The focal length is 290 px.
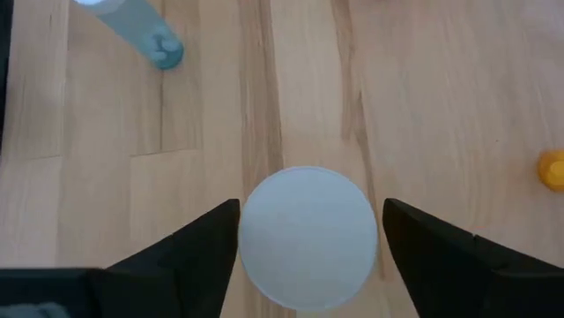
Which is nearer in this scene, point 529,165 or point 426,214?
point 426,214

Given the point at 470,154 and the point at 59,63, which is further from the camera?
the point at 59,63

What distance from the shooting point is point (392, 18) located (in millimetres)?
165

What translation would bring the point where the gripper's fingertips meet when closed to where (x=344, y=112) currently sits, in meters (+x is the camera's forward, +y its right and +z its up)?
(0.050, 0.023, 0.045)

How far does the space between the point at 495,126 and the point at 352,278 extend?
122 mm

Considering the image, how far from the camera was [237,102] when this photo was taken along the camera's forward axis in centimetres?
16.8

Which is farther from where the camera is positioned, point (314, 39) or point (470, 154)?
point (314, 39)

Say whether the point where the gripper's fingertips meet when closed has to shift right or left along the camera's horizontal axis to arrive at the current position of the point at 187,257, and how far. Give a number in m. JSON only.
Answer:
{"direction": "left", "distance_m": 0.032}

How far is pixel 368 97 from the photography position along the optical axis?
6.25 inches

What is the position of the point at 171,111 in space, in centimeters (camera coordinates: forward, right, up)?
(17.2, -6.8, 2.9)

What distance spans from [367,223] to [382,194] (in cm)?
6.8

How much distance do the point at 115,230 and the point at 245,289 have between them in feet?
0.27

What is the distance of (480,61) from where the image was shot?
6.08 inches

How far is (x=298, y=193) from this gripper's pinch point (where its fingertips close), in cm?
2.1

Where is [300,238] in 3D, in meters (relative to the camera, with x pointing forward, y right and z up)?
(0.087, 0.005, -0.024)

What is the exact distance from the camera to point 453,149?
0.15 m

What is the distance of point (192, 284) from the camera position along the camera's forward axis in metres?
0.07

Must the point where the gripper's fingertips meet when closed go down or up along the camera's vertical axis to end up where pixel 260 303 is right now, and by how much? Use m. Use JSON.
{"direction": "down", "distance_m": 0.055}

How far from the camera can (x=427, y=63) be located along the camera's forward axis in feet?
0.52

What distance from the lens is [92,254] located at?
0.16 m

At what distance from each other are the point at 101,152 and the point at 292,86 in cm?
12.2

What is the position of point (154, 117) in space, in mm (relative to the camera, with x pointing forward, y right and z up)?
(173, -78, 26)

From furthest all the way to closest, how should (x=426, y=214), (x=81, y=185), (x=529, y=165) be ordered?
(x=81, y=185), (x=529, y=165), (x=426, y=214)

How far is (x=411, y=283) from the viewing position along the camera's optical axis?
0.09 m

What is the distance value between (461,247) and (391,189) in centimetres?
8.4

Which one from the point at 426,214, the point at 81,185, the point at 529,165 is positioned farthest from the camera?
the point at 81,185

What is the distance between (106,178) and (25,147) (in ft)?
0.20
